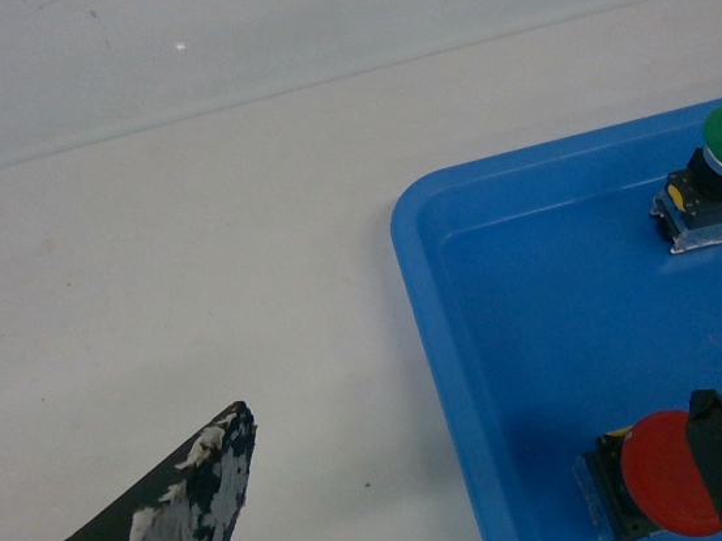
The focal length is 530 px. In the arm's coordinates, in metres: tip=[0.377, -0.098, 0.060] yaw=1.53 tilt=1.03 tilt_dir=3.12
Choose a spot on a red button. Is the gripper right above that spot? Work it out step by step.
Red button: pixel (654, 437)
Spot straight below the gripper: (469, 506)
Error right in the picture ≈ 0.061 m
Error up in the picture ≈ 0.013 m
Picture right, in the arm's axes = (cos(yaw), sin(yaw)) = (cos(1.53), sin(1.53)) = (0.041, 0.999)
Picture up, in the arm's axes = (-sin(yaw), cos(yaw)) = (-0.999, 0.041)
Move = error right × picture right + error up × picture up = 0.061 × (0.041, 0.999) + 0.013 × (-0.999, 0.041) = (-0.010, 0.061) m
Target = tip + move = (0.377, -0.098) + (-0.010, 0.061) = (0.367, -0.037) m
Distance to move = √((-0.010)² + 0.061²) = 0.062 m
Lined up (within 0.02 m)? 0.062 ≥ 0.02, so no
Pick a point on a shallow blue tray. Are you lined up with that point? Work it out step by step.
Shallow blue tray: pixel (564, 326)
Spot straight below the gripper: (469, 506)
Error right in the picture ≈ 0.054 m
Error up in the picture ≈ 0.088 m
Picture right, in the arm's axes = (cos(yaw), sin(yaw)) = (cos(1.53), sin(1.53)) = (0.041, 0.999)
Picture up, in the arm's axes = (-sin(yaw), cos(yaw)) = (-0.999, 0.041)
Move = error right × picture right + error up × picture up = 0.054 × (0.041, 0.999) + 0.088 × (-0.999, 0.041) = (-0.086, 0.058) m
Target = tip + move = (0.377, -0.098) + (-0.086, 0.058) = (0.291, -0.040) m
Distance to move = √((-0.086)² + 0.058²) = 0.104 m
Lined up (within 0.02 m)? 0.104 ≥ 0.02, so no
